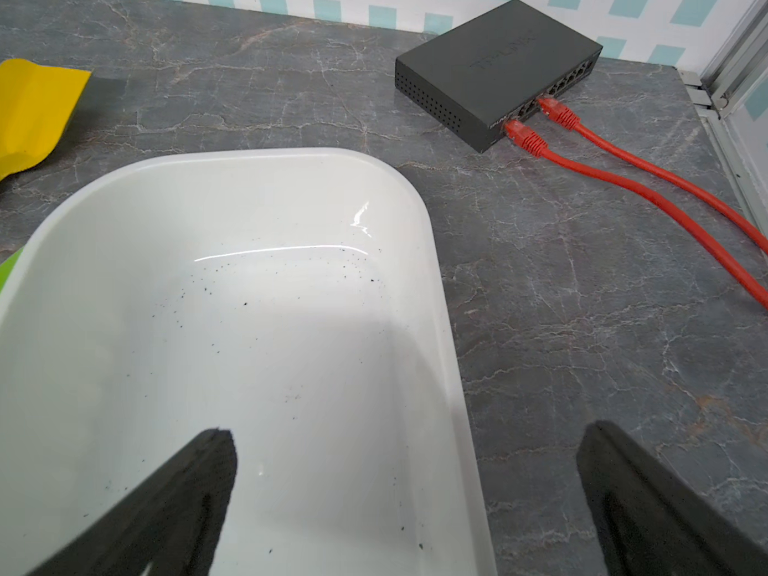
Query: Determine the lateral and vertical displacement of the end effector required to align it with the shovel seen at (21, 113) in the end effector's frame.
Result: left: 27.5 centimeters; up: 4.8 centimeters
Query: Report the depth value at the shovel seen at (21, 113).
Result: approx. 26.4 centimeters
